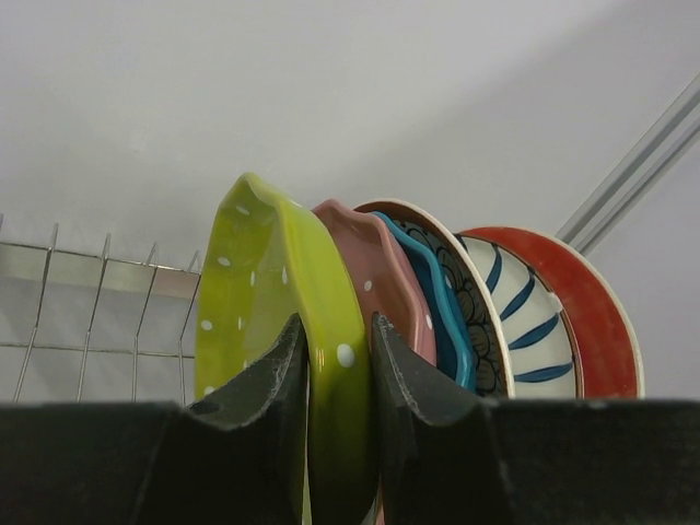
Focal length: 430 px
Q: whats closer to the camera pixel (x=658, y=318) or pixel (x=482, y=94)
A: pixel (x=482, y=94)
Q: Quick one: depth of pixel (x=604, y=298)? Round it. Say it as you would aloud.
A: twenty-five centimetres
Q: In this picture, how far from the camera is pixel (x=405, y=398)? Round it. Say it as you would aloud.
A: eight centimetres
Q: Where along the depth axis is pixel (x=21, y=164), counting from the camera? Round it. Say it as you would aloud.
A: twenty-five centimetres
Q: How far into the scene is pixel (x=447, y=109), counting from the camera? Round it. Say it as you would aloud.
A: thirty-two centimetres
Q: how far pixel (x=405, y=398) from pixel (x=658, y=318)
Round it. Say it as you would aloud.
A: forty-four centimetres
